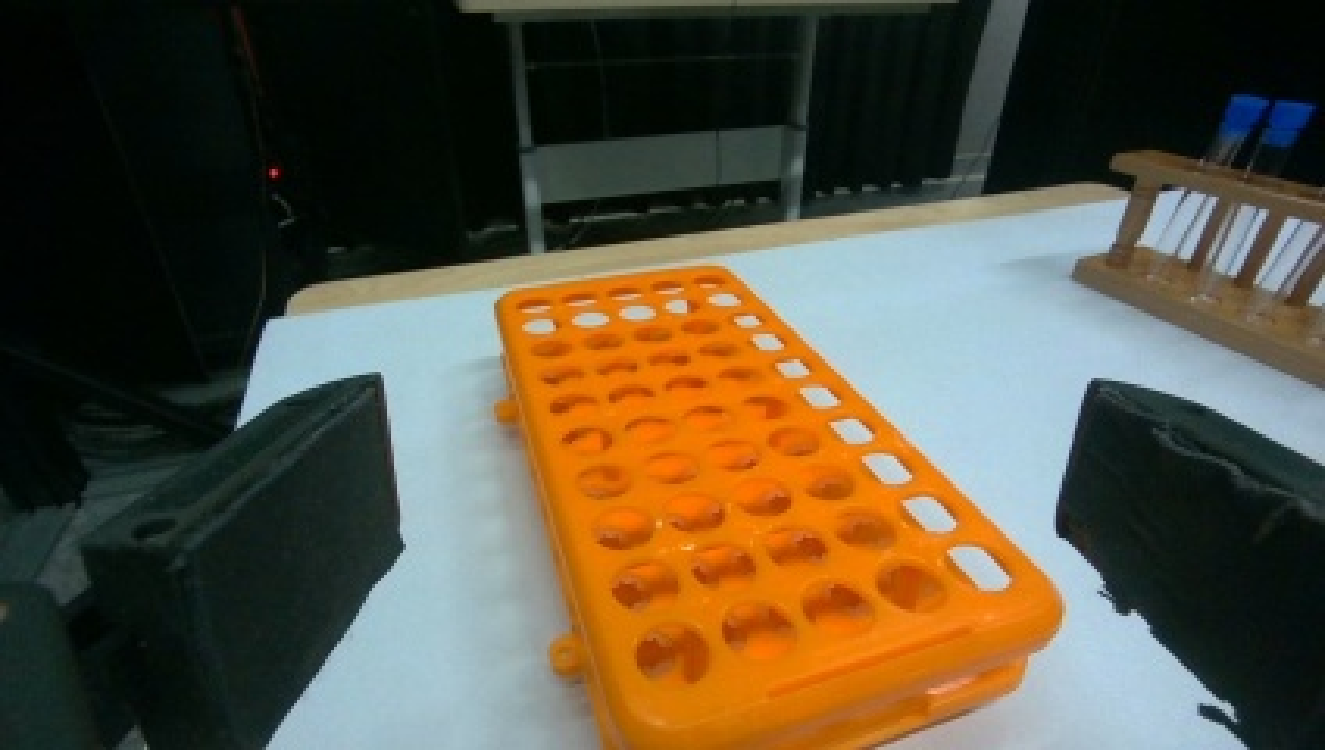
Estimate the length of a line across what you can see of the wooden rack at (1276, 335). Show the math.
True span ≈ 8.6 cm
Edge pixels: (1197, 331), (1251, 181)
Span in pixels = √((1251 − 1197)² + (331 − 181)²) = 159 px
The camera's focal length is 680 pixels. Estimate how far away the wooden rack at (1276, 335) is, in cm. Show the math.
Depth = focal length × true span / span in pixels = 680 × 8.6 / 159 = 36.8 cm
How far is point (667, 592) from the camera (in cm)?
18.4
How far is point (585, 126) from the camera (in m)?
1.956
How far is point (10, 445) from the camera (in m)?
1.082
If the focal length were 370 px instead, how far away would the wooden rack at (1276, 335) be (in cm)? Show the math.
Depth = focal length × true span / span in pixels = 370 × 8.6 / 159 = 20.0 cm
